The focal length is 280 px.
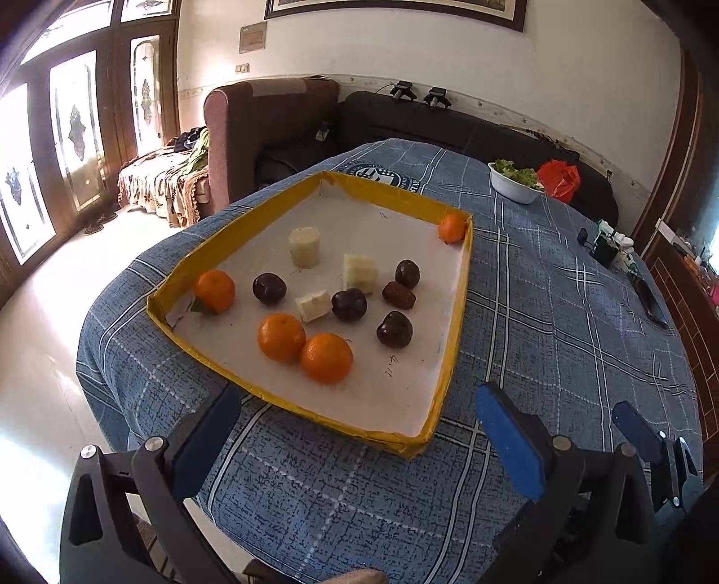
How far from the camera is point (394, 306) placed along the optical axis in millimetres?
255

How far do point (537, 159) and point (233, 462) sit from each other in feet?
5.760

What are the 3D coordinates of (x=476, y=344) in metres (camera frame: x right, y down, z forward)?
(0.110, 0.039, 0.240)

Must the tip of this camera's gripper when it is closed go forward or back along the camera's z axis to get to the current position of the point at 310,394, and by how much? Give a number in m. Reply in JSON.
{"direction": "forward", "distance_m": 0.053}

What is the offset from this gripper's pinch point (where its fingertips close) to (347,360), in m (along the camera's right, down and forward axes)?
(-0.007, 0.005, 0.055)

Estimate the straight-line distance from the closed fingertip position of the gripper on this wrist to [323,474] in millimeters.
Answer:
71

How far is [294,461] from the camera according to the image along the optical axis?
143 mm

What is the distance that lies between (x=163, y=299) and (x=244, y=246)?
4.71 inches

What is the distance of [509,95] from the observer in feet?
3.759

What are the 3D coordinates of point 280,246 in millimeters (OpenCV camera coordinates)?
(-86, -61, 295)

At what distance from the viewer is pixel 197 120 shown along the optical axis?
7.048 feet

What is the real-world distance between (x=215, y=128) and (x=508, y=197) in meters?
1.307

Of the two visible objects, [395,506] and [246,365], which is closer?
[395,506]

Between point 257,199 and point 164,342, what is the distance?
25.6 cm

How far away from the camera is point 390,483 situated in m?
0.143

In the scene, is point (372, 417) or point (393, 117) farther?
point (393, 117)

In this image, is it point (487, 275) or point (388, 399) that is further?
point (487, 275)

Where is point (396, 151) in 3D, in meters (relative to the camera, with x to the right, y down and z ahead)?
(0.095, -0.378, 0.614)

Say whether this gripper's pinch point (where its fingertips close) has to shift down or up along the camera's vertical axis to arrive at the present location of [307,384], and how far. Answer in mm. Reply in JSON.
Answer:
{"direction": "down", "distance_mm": 24}

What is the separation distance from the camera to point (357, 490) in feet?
0.446

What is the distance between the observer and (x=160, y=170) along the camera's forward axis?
1.426 meters

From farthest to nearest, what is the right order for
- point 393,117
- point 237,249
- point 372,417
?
point 393,117 → point 237,249 → point 372,417

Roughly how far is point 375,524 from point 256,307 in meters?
0.193

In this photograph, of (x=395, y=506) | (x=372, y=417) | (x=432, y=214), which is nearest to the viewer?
(x=395, y=506)

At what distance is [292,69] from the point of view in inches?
60.96

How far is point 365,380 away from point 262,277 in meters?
0.121

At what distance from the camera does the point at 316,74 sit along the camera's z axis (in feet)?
5.013
